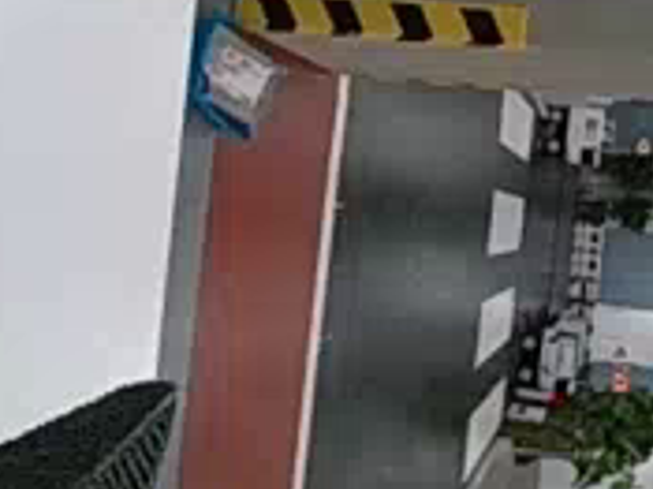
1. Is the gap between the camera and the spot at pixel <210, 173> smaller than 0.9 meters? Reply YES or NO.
NO.
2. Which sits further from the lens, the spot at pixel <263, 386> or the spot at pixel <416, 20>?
spot at pixel <263, 386>
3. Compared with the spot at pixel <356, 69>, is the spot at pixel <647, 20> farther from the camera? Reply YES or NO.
NO.
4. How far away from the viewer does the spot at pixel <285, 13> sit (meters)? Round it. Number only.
2.2
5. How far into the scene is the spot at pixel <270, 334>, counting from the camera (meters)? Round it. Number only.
2.8
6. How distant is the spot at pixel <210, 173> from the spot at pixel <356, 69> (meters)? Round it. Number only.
0.7
